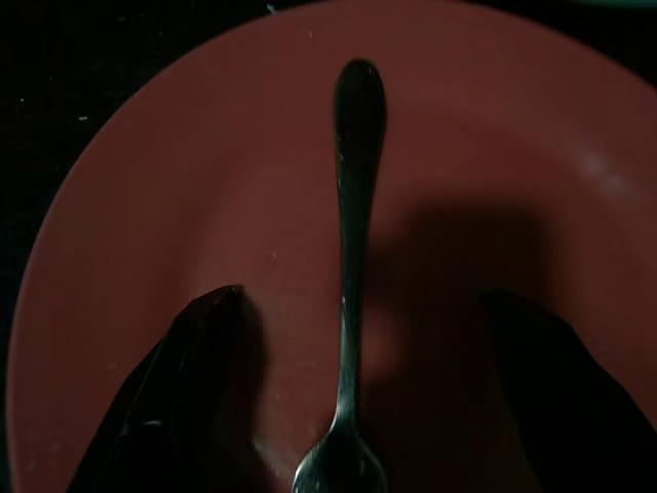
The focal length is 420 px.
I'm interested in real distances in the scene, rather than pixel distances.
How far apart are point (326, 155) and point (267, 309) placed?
1.80 inches

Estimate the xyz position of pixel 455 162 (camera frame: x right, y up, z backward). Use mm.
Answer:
(38, 24, -127)

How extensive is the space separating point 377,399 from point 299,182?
0.199ft

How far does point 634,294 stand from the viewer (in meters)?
0.112

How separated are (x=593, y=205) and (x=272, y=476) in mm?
115

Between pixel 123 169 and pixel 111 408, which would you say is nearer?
pixel 111 408

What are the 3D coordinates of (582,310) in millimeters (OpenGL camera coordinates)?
(69, -19, -113)

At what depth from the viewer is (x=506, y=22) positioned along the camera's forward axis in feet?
0.404

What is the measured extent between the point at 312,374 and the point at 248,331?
0.019 meters

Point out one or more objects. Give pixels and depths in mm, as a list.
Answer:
- dark spoon (354, 236): 111 mm

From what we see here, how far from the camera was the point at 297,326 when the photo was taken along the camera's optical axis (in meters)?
0.107

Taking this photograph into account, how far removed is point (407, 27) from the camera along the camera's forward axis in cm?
12.6

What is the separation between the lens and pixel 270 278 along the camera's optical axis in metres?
0.112

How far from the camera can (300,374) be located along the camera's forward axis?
102 millimetres

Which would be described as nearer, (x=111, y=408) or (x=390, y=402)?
(x=111, y=408)

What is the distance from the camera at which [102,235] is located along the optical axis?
0.348 feet

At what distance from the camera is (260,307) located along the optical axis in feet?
0.355
